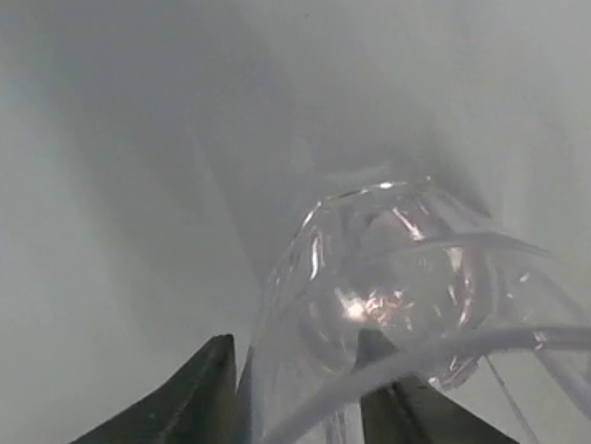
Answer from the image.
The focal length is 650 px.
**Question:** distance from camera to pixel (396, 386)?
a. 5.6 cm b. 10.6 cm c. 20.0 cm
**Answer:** b

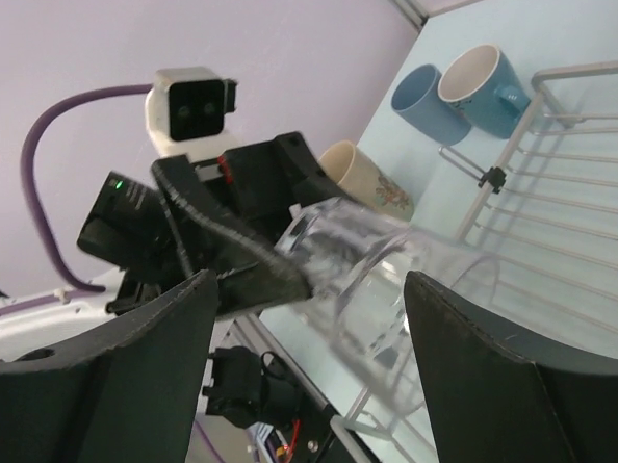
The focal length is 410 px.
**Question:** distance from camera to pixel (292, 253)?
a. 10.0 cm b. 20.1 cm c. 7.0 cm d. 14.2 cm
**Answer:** b

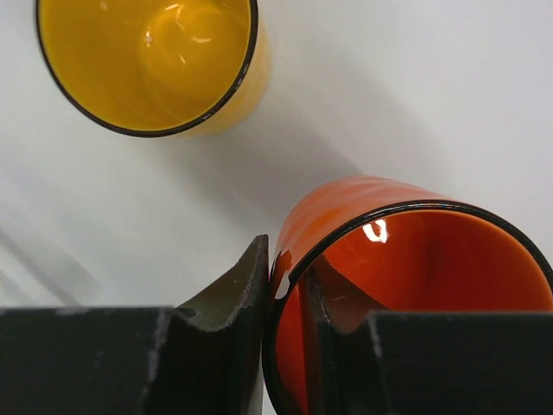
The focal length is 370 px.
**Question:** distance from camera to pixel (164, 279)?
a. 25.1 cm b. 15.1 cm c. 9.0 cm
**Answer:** a

